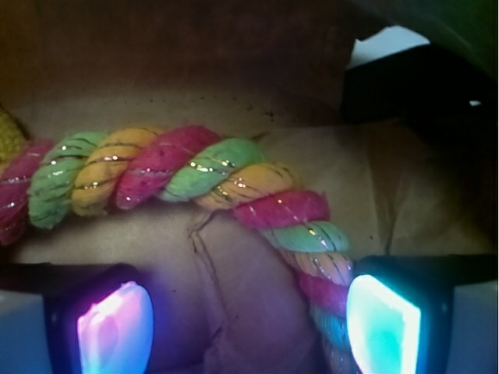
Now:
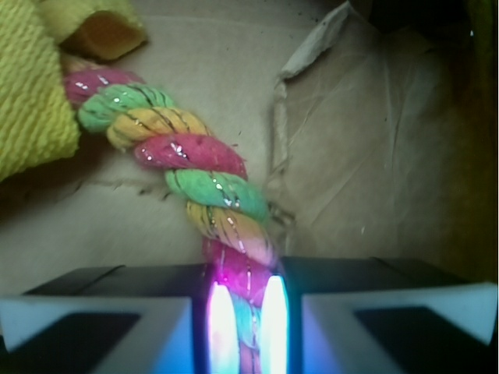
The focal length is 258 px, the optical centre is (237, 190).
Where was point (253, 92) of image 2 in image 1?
[190, 234]
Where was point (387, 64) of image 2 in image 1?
[369, 167]
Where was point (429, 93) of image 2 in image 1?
[428, 207]
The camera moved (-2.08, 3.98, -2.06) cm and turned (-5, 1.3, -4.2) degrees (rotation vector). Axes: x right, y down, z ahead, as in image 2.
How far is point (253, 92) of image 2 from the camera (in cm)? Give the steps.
Match in image 1: (190, 234)
Lens distortion: small
With the camera's turn undone = (190, 234) rotated by (5, -1.3, 4.2) degrees = (182, 208)
Parallax in y = 208 − 92 = 116 px
Pixels from centre = 208 − 190 = 18 px
Depth = (focal length × move down − pixels from centre × move ahead) ÷ parallax = (258 × 3.98 − 18 × (-2.06)) ÷ 116 = (1026.84 − (-37.08)) ÷ 116 = 1063.92 ÷ 116 = 9.2 cm
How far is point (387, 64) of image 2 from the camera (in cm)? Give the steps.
Match in image 1: (369, 167)
Lens distortion: too large to triangulate
Depth by eye ≈ 9.8 cm
